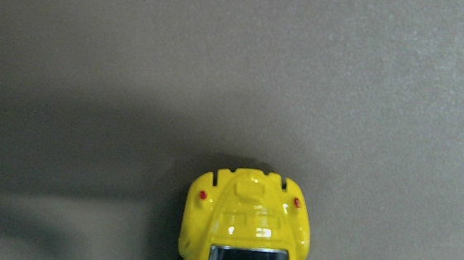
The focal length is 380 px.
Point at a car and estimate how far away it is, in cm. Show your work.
Position in the image: (244, 239)
Endpoints: (178, 240), (309, 240)
Apparent span = 309 − 178 = 131 px
Actual span ≈ 4.5 cm
Distance = focal length × actual span / apparent span = 380 × 4.5 / 131 = 13.1 cm
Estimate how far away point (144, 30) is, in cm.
12.9
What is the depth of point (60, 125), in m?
0.142
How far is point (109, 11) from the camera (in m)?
0.126
